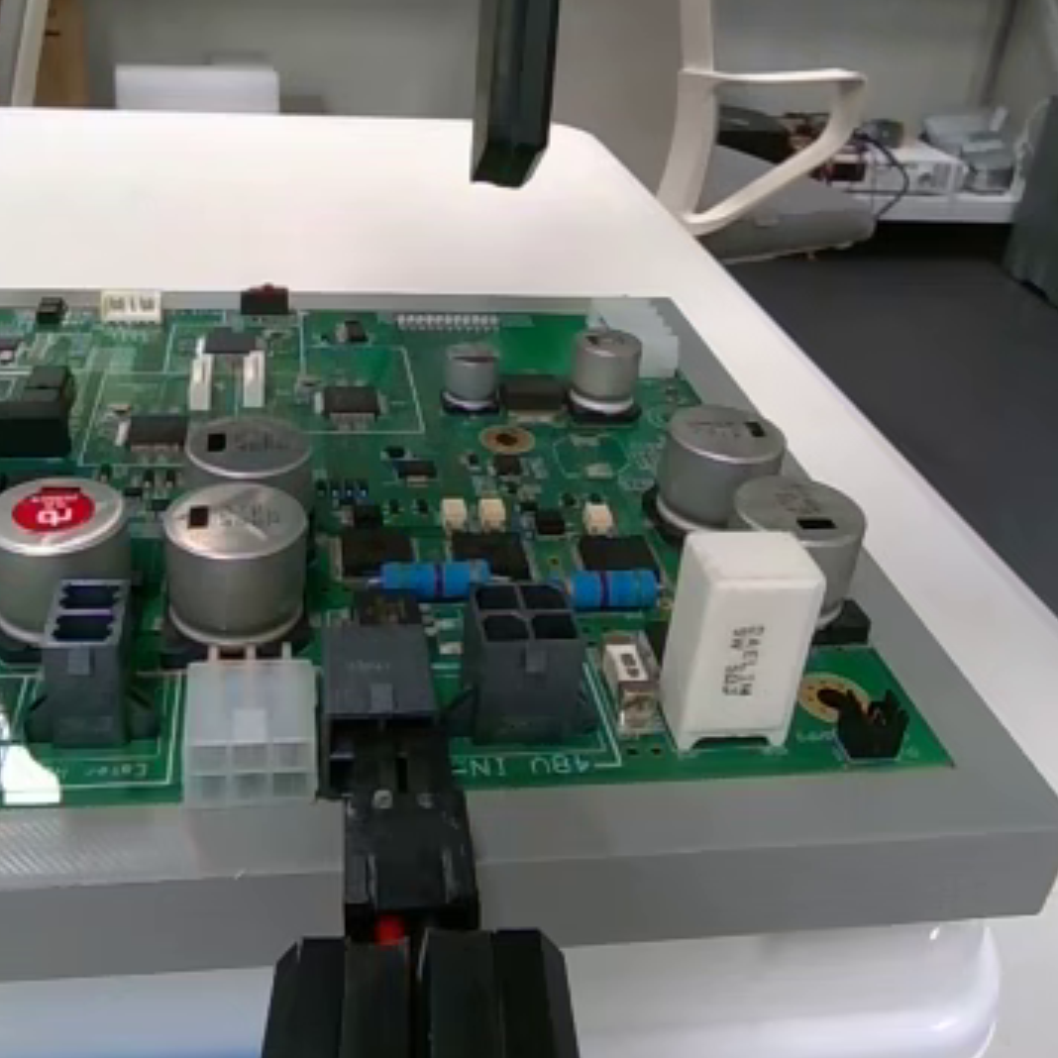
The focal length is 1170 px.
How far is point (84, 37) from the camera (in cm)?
283.3
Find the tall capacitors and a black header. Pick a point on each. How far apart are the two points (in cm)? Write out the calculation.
Tall capacitors: at (242, 548), depth ≈ 14.3 cm
Black header: at (387, 667), depth ≈ 13.1 cm
Offset across the image ≈ 2.2 cm
Depth offset = 14.3 - 13.1 = 1.2 cm
Distance = sqrt(offset across the image^2 + depth offset^2) = sqrt(2.2^2 + 1.2^2) = 2.5 cm
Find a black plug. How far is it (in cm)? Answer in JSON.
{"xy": [408, 830], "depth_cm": 11.4}
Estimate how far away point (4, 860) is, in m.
0.120
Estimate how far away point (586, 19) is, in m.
1.771
